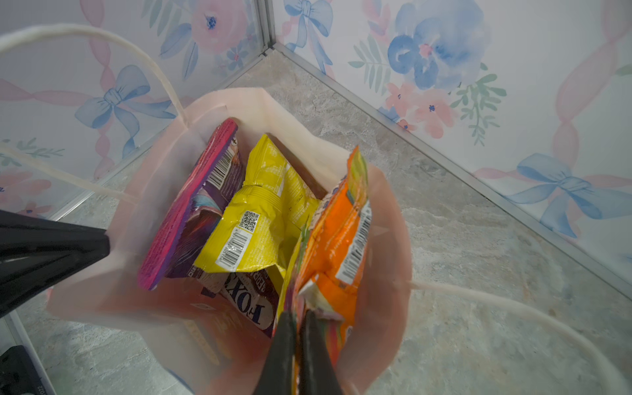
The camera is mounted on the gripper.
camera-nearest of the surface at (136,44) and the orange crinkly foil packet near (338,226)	The orange crinkly foil packet near (338,226).
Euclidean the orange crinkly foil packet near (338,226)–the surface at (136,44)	52.4 cm.
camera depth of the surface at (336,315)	9.7 cm.
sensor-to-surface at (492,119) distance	37.0 cm.
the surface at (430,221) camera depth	40.9 cm.
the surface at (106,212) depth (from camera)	42.7 cm.
